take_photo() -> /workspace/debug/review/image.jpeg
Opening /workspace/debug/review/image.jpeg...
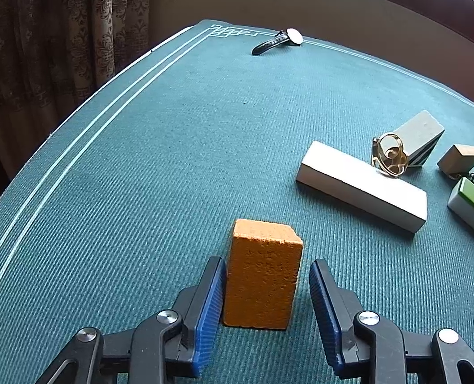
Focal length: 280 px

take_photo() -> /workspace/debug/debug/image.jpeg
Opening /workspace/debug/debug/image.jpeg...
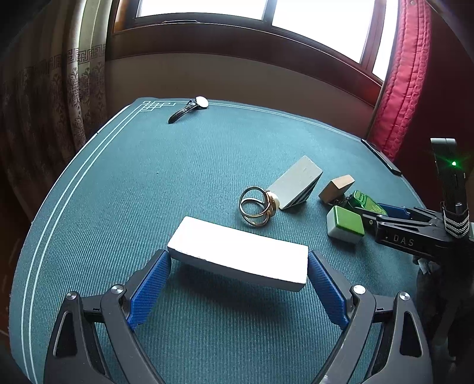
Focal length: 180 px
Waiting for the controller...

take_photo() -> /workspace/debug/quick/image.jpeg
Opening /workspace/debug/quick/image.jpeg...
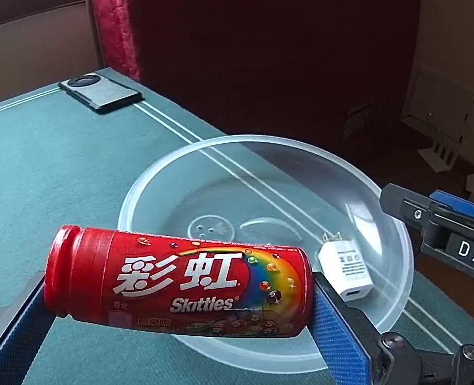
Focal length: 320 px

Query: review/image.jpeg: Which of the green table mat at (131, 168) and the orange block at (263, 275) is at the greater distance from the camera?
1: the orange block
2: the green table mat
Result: 2
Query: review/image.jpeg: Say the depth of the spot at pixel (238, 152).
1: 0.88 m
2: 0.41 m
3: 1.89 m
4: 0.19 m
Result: 4
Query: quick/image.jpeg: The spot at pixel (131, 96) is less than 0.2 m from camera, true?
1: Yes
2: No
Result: 2
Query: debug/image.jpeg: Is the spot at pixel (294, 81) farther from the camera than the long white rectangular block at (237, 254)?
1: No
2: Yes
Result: 2
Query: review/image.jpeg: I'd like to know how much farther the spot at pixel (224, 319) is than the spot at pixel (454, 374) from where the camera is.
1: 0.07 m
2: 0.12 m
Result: 1
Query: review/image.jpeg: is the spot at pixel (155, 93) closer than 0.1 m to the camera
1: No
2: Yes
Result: 1
